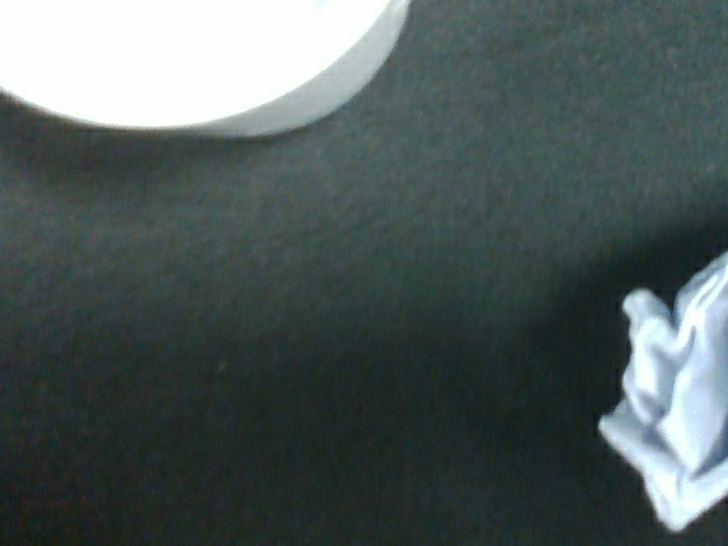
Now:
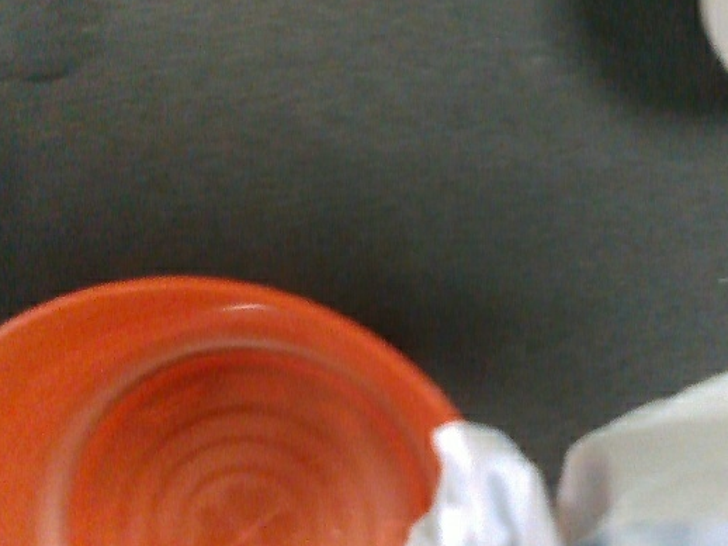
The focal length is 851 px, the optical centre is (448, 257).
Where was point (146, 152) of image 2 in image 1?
out of view
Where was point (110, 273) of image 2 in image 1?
out of view
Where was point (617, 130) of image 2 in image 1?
[37, 203]
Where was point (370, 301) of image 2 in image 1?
out of view
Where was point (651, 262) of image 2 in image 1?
[127, 363]
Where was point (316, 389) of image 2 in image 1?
out of view
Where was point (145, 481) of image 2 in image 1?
out of view
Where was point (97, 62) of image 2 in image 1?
out of view
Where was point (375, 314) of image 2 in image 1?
out of view
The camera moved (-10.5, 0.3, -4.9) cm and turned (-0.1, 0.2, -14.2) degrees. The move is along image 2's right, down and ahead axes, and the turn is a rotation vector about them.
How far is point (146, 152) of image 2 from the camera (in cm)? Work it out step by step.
Same point in image 1: out of view, so can't triangulate
Estimated depth ≈ 19.8 cm
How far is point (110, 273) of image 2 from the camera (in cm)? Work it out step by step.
Same point in image 1: out of view, so can't triangulate
Estimated depth ≈ 19.9 cm
